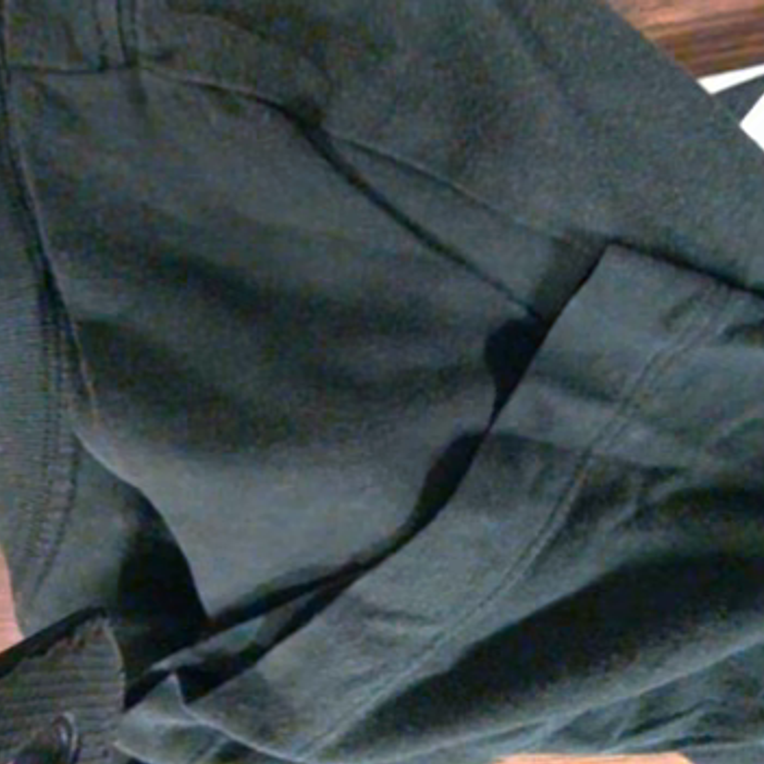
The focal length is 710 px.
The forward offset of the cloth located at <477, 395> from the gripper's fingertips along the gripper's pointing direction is 5.9 cm.
